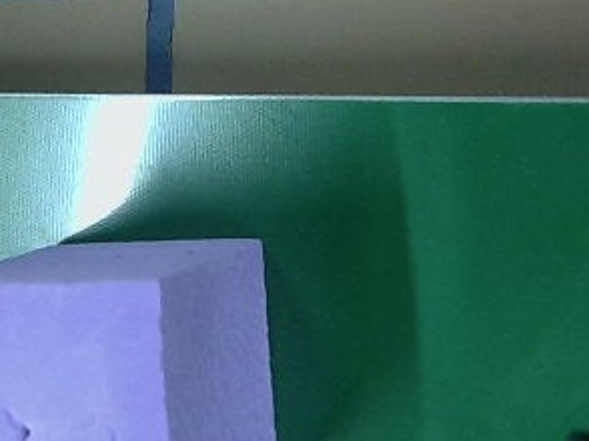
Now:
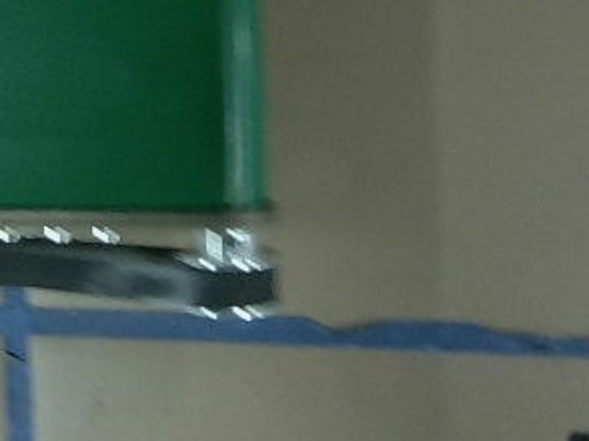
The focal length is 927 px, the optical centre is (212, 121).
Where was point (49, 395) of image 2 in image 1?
out of view
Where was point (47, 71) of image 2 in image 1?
out of view
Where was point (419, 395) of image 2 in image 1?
out of view
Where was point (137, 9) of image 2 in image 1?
out of view
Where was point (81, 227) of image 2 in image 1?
out of view
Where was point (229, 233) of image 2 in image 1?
out of view
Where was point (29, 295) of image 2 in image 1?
out of view
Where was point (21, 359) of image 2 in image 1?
out of view
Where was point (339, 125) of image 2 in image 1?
out of view
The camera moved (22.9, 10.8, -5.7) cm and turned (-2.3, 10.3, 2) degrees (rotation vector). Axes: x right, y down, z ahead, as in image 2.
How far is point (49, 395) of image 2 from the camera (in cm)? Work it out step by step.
Match in image 1: out of view, so can't triangulate
Estimated depth: about 32.7 cm
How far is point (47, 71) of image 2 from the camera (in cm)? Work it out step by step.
Match in image 1: out of view, so can't triangulate
Estimated depth: about 24.9 cm
